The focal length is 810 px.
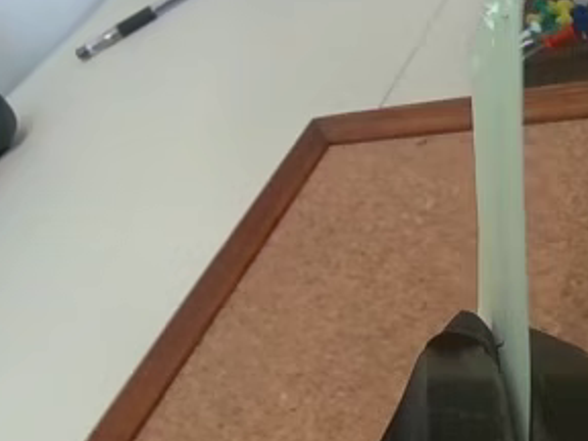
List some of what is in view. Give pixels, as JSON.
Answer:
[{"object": "green note", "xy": [503, 154]}]

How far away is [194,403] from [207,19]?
36.6 centimetres

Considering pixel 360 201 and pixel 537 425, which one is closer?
pixel 537 425

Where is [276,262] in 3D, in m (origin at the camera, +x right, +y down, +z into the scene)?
(-0.005, 0.015, 0.278)

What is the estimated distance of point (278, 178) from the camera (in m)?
0.318

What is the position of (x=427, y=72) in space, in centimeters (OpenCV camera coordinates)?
(5.8, -6.3, 34.8)

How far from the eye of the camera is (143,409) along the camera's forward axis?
0.829ft

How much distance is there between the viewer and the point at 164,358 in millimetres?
268

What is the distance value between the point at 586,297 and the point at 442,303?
0.042 m

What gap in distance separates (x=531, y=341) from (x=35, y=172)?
450 mm

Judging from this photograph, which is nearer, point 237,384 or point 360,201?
point 237,384

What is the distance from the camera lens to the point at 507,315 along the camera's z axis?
8.5 centimetres

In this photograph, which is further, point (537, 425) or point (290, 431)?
point (290, 431)

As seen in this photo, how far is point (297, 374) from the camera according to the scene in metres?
0.230

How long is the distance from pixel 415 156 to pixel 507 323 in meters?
0.204

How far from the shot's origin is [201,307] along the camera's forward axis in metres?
0.279

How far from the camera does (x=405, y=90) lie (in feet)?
1.134

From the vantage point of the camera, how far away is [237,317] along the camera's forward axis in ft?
0.873
